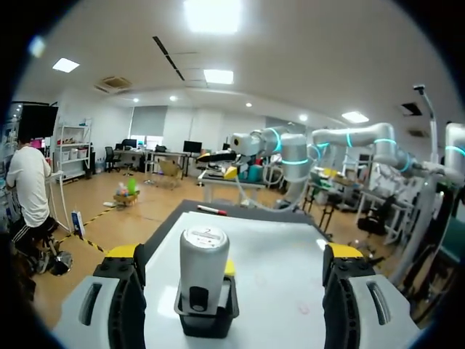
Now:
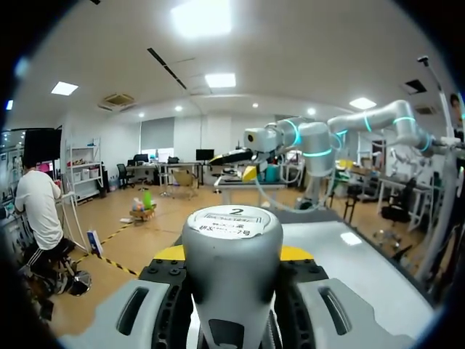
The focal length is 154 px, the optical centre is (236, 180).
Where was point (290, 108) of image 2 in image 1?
[282, 112]
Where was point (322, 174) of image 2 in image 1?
[297, 180]
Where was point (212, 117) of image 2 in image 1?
[204, 111]
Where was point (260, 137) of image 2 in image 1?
[244, 142]
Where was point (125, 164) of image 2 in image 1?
[113, 148]
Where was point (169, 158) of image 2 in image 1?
[157, 146]
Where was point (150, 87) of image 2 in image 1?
[149, 74]
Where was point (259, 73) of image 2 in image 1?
[257, 74]
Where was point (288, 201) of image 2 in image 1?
[267, 201]
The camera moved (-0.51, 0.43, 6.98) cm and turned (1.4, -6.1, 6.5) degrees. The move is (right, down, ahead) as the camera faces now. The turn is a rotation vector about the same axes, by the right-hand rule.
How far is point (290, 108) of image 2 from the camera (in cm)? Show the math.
Match in image 1: (282, 112)
Lens distortion: too large to triangulate
Depth by eye ≈ 420.5 cm
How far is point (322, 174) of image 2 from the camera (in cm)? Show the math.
Match in image 1: (297, 180)
Lens distortion: too large to triangulate
Depth by eye ≈ 45.5 cm
